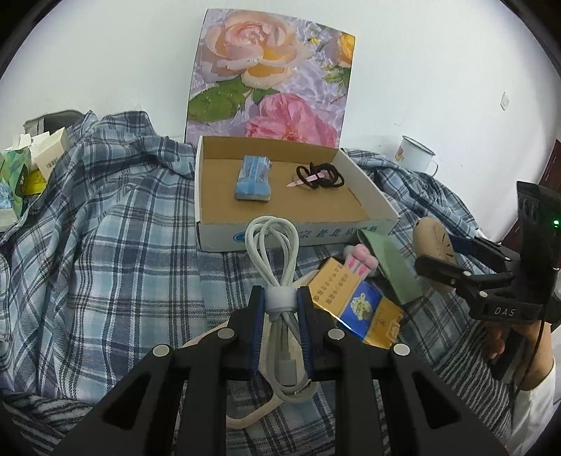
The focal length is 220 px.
Q1. Please determine how far apart the blue packet at (x=252, y=186) and the cardboard box at (x=217, y=227) are.
A) 89 mm
B) 193 mm
A1. A

Q2. The cardboard box at (x=217, y=227) — depth?
A) 341 mm
B) 172 mm
A2. B

Q3. The blue packet at (x=252, y=186) — how wide is it in reality?
A) 22 mm
B) 35 mm
A3. B

Q4. which is nearer, the plaid blanket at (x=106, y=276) or the blue packet at (x=252, y=186)
A) the blue packet
B) the plaid blanket
A4. B

